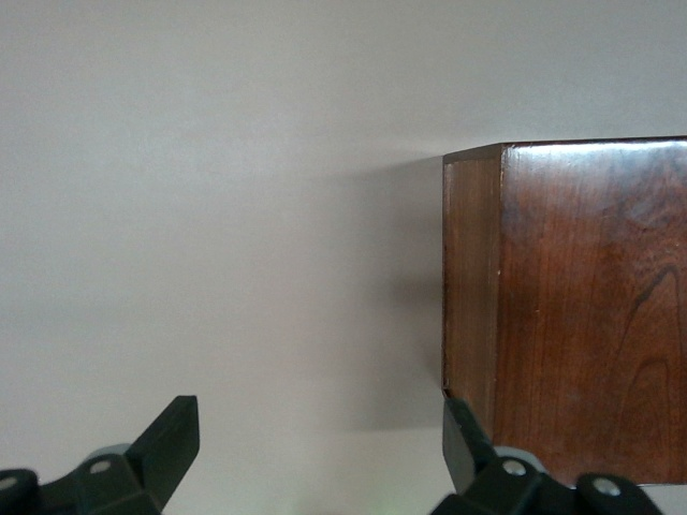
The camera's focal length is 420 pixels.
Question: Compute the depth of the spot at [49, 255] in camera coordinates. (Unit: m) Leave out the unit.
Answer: 0.585

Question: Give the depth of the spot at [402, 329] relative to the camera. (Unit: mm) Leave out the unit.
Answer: 610

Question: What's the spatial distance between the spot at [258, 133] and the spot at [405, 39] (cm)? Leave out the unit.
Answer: 22.7

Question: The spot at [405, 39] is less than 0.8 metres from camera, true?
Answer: Yes

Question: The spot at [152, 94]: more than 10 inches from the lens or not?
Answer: Yes

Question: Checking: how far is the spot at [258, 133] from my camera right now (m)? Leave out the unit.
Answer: 0.555

